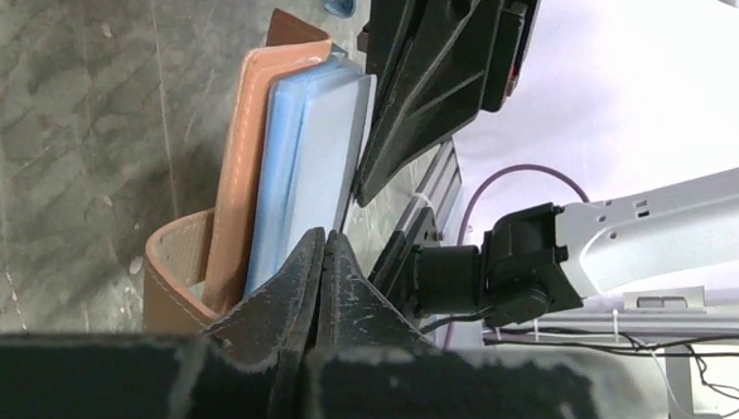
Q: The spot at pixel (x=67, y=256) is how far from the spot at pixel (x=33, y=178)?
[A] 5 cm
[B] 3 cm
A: B
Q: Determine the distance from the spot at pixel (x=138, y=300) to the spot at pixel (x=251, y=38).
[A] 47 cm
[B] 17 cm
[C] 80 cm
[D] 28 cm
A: B
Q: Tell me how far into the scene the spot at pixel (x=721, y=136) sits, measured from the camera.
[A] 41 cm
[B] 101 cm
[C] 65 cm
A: C
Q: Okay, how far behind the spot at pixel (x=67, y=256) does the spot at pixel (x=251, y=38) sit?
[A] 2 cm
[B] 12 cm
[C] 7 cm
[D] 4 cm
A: B
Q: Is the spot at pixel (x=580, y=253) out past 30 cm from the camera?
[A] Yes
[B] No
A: A
